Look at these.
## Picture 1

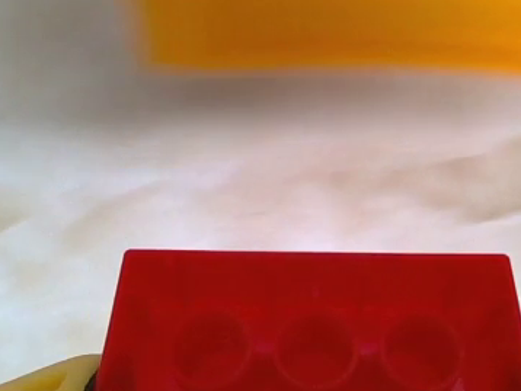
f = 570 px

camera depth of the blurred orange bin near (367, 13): 116 millimetres
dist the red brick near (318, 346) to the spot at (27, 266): 111 millimetres
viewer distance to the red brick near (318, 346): 81 millimetres
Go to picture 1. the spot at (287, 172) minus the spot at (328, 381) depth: 85 millimetres
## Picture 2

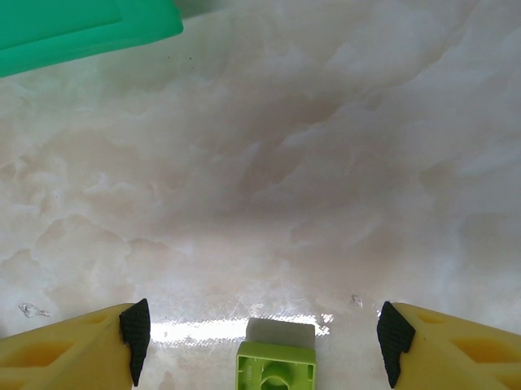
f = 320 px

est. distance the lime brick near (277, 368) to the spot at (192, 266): 55 millimetres
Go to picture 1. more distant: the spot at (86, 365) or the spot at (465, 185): the spot at (465, 185)
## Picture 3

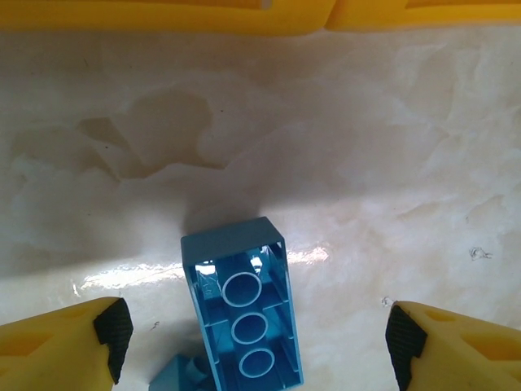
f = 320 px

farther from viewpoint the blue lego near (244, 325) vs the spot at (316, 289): the spot at (316, 289)
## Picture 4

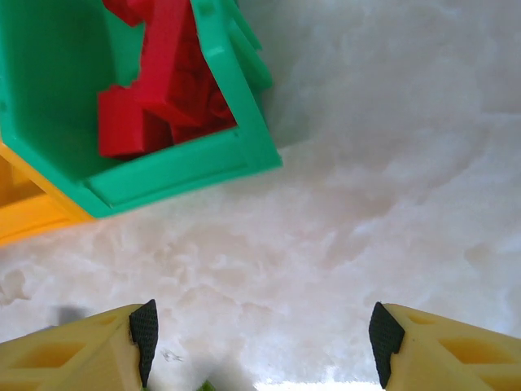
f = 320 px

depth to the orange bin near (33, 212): 198 millimetres
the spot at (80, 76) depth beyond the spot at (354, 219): 27 millimetres
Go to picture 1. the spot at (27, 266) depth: 165 millimetres
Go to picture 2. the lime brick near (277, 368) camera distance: 128 millimetres
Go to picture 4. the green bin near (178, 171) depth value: 164 millimetres
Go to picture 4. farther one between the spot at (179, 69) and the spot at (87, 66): the spot at (87, 66)
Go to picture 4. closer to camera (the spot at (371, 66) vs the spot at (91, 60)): the spot at (371, 66)
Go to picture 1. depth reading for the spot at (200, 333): 83 millimetres
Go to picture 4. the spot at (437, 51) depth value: 163 millimetres
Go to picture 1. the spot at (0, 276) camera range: 166 millimetres
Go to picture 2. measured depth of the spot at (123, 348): 79 millimetres
